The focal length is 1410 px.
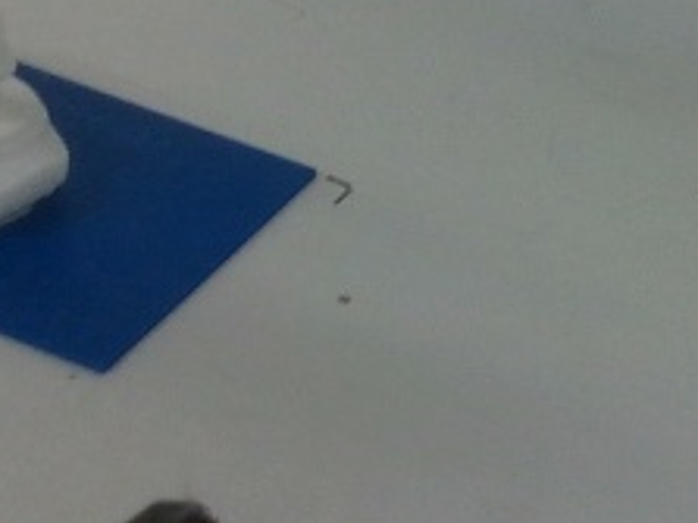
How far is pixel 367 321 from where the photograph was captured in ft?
1.200

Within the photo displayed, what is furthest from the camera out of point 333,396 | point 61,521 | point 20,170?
point 20,170

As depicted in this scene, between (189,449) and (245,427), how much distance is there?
0.045 ft

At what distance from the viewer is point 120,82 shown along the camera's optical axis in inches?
17.41

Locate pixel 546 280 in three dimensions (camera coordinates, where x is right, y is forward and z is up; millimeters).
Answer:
(53, 385, -5)

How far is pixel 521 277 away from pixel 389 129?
7.7cm

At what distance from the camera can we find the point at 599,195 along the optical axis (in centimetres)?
42.0

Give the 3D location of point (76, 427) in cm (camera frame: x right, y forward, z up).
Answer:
(-5.9, 33.0, -3.6)

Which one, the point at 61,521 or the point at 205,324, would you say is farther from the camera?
the point at 205,324

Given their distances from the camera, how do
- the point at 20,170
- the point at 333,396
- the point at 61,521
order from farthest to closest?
1. the point at 20,170
2. the point at 333,396
3. the point at 61,521

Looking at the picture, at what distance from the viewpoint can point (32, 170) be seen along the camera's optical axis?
378 millimetres

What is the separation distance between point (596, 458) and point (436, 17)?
0.211m

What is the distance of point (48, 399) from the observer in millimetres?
336

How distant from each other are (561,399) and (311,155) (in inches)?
4.63

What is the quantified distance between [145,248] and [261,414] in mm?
67

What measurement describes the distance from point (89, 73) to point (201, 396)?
142mm

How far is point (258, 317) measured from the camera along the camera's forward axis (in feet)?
1.193

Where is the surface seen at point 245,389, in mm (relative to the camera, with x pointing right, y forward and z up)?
(-24, 343, -30)

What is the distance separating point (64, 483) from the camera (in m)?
0.317

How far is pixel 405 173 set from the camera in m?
0.419

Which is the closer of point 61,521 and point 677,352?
point 61,521

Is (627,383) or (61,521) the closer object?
(61,521)

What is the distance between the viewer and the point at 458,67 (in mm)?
470
